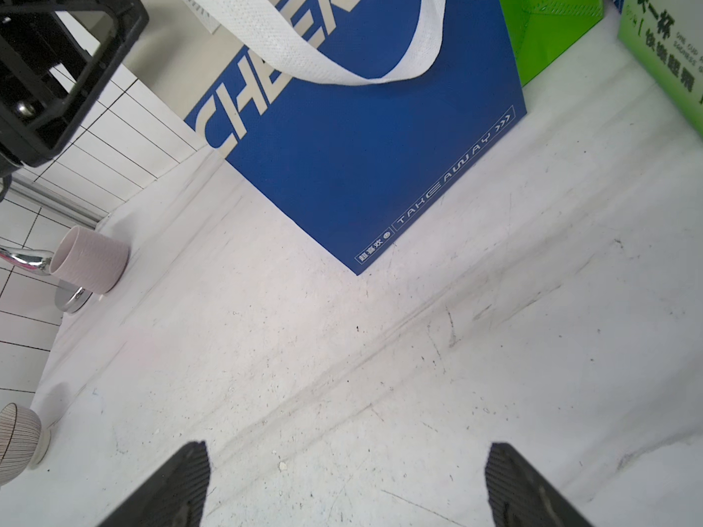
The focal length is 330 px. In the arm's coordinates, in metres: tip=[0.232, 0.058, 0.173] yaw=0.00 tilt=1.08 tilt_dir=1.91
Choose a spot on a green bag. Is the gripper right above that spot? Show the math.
Green bag: pixel (551, 4)
Where the gripper would land: (481, 467)
Offset right in the picture ≈ 0.120 m
Offset up in the picture ≈ 0.294 m
Picture right, in the arm's axes = (cos(yaw), sin(yaw)) = (cos(0.00), sin(0.00)) = (1.000, 0.000)
Picture up, in the arm's axes = (-sin(yaw), cos(yaw)) = (0.000, 1.000)
Move = offset right · picture right + offset up · picture up = 0.120 · (1.000, 0.000) + 0.294 · (0.000, 1.000) = (0.120, 0.294) m
New position = tip + move = (0.232, 0.058) + (0.120, 0.294) = (0.352, 0.352) m
Length of the move = √(0.120² + 0.294²) = 0.318 m
Lined up (within 0.02 m)? 0.318 ≥ 0.02, so no
